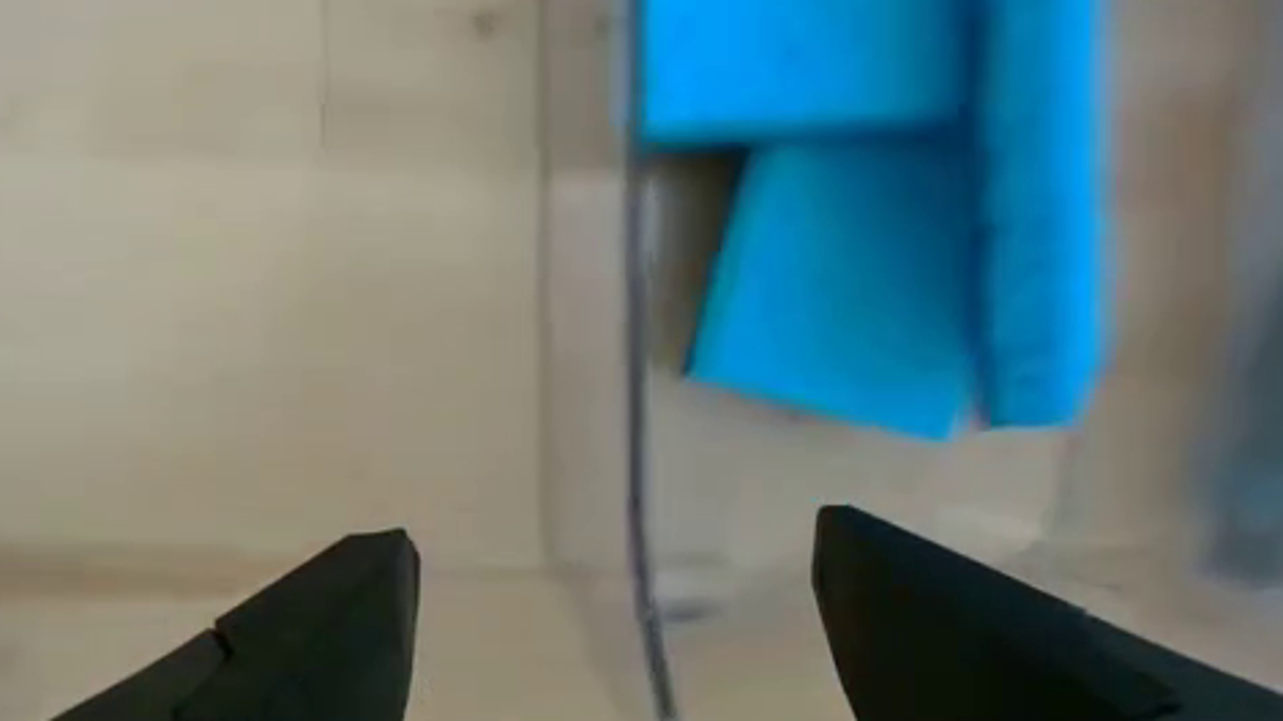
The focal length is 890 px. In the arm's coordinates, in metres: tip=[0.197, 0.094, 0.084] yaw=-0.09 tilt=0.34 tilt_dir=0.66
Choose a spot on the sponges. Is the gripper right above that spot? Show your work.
Sponges: pixel (880, 132)
Going straight down, the gripper lands at: (470, 421)
Gap right in the image ≈ 0.067 m
Gap up in the image ≈ 0.058 m
Image right, in the arm's axes = (cos(yaw), sin(yaw)) = (cos(-0.09), sin(-0.09)) = (0.996, -0.090)
Image up, in the arm's axes = (-sin(yaw), cos(yaw)) = (0.090, 0.996)
Move = gap right × image right + gap up × image up = 0.067 × (0.996, -0.090) + 0.058 × (0.090, 0.996) = (0.072, 0.052) m
New position = tip + move = (0.197, 0.094) + (0.072, 0.052) = (0.269, 0.146) m
Length of the move = √(0.072² + 0.052²) = 0.089 m
Lined up (within 0.02 m)? 0.089 ≥ 0.02, so no
